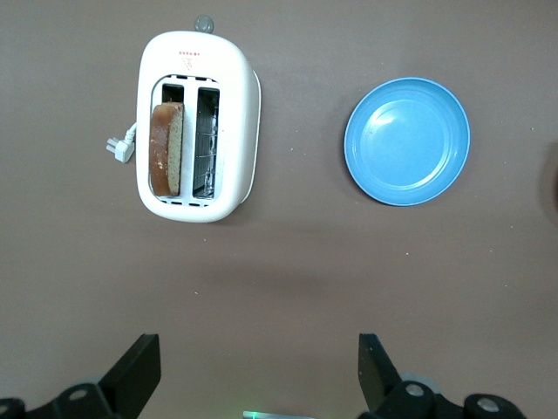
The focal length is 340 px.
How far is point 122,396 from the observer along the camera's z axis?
0.117 metres

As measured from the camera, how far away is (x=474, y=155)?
555 millimetres

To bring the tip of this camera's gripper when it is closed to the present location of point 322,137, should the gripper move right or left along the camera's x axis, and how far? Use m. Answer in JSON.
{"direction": "right", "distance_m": 0.076}

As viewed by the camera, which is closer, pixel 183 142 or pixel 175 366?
pixel 183 142

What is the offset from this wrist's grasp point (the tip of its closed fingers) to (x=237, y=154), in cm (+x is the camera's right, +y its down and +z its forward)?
(-4.2, -13.1, 23.7)

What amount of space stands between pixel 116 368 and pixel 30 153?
0.589m

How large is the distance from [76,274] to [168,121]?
0.412 metres

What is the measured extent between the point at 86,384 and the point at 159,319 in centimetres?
54.8

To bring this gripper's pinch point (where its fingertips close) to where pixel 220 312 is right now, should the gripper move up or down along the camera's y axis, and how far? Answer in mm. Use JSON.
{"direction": "down", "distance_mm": 119}

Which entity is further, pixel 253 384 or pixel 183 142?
pixel 253 384

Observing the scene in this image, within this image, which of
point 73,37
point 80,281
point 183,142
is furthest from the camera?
point 80,281

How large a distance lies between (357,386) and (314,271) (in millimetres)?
248

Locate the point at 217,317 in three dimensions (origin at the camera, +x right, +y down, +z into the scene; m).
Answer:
(-0.117, 0.190, 0.615)

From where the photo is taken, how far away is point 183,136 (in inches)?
15.65

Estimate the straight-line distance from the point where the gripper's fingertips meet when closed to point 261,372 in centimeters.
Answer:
53.0

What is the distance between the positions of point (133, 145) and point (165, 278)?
0.774 feet

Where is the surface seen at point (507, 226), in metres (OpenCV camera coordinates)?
(0.390, 0.023, 0.578)

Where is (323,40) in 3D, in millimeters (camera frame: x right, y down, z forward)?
(65, -268, 522)

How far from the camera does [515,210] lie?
1.877ft

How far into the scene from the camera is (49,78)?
0.536 metres

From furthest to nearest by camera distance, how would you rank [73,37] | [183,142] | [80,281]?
1. [80,281]
2. [73,37]
3. [183,142]

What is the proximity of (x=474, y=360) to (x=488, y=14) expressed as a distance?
592mm

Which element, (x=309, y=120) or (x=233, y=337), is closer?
(x=309, y=120)

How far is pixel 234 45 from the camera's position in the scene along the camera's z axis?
15.14 inches

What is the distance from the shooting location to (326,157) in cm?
55.7

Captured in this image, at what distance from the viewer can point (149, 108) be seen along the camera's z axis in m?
0.388

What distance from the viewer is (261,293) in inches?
23.81
